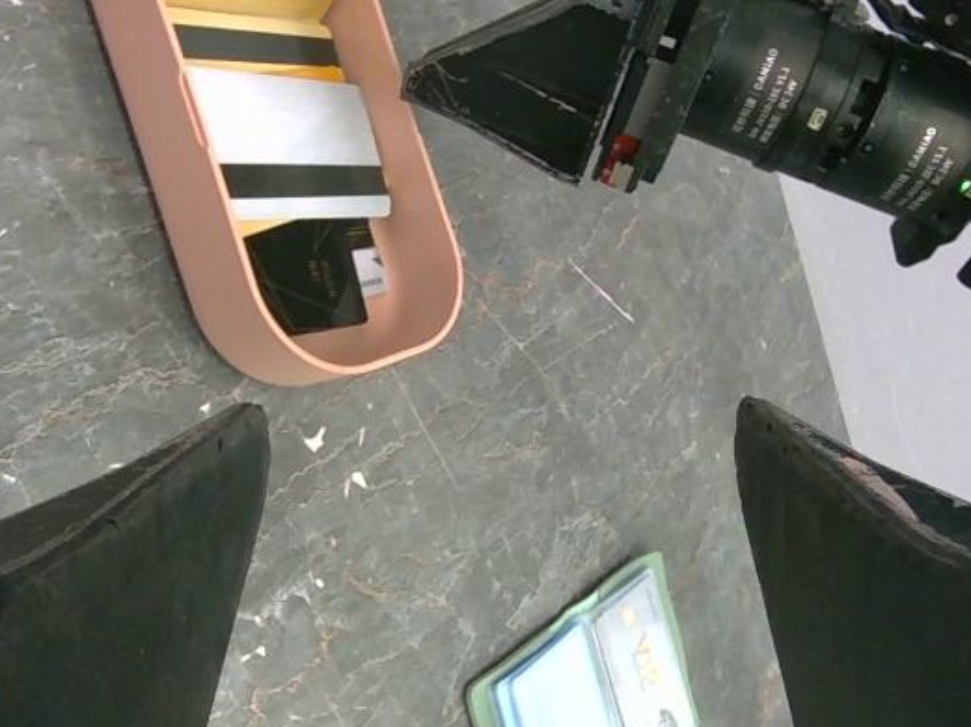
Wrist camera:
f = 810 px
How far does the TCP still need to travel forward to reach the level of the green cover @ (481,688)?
1.3 cm
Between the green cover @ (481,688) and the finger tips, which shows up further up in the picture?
the finger tips
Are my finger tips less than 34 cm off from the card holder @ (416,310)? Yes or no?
yes
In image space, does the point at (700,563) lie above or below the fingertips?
below
